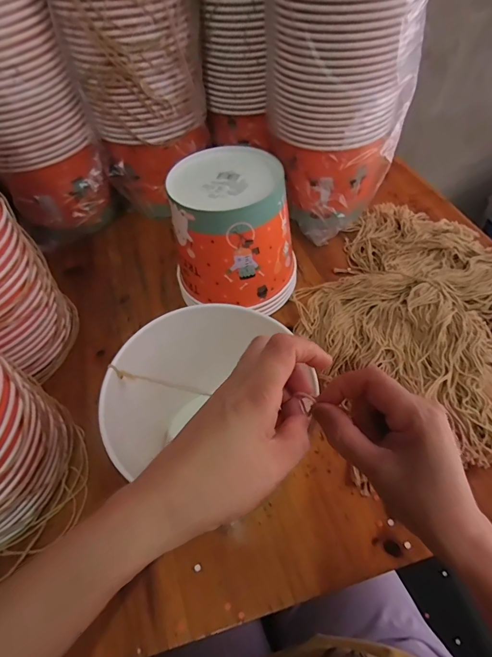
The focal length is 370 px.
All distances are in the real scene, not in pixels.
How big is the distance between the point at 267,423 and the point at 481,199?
1467 millimetres

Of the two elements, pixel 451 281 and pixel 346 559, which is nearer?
pixel 346 559

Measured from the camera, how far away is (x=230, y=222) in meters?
0.38

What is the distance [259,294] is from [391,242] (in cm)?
22.0

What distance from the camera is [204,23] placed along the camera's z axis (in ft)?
1.61

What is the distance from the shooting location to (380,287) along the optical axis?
0.46m

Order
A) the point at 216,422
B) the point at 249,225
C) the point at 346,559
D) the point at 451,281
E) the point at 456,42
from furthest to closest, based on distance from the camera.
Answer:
the point at 456,42 > the point at 451,281 > the point at 249,225 > the point at 346,559 > the point at 216,422

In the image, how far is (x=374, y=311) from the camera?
44.1 cm

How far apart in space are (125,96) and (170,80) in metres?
0.06

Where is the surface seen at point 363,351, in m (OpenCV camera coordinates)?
(0.130, 0.026, 0.409)

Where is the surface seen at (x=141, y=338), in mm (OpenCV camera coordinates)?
(-88, 9, 314)

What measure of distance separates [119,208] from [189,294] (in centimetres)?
26.2

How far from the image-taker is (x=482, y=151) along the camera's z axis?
46.72 inches

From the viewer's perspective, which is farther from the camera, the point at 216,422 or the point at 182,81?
the point at 182,81

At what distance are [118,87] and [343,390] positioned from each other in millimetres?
463

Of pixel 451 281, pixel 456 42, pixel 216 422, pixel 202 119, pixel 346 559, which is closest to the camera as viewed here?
pixel 216 422

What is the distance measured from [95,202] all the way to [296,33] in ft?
1.17

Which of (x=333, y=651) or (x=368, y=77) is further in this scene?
(x=368, y=77)

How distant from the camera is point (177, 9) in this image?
435mm

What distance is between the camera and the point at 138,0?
410mm

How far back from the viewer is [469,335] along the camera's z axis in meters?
0.40

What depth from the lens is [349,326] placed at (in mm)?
434

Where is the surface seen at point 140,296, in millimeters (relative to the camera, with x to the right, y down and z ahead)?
(-150, -45, 527)
